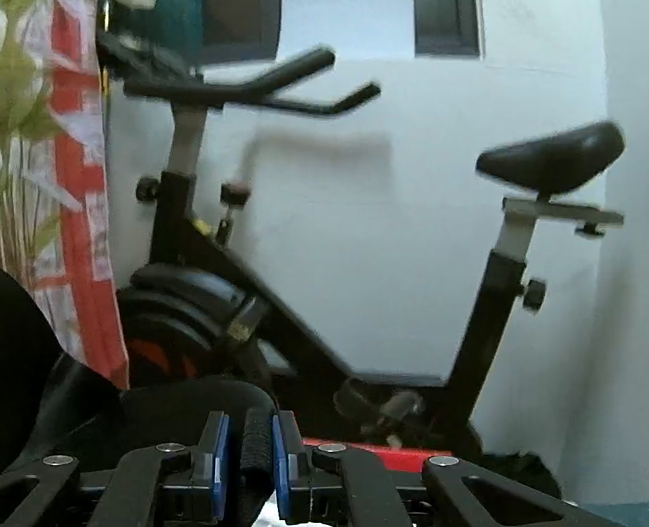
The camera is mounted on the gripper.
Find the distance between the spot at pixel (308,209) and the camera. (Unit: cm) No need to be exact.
115 centimetres
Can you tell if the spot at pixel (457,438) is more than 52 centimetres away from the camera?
yes
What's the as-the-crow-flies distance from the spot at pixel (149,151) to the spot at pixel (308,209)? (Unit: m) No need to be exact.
0.39 metres
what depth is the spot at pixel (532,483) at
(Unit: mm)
1011 millimetres
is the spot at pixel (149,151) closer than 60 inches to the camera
yes
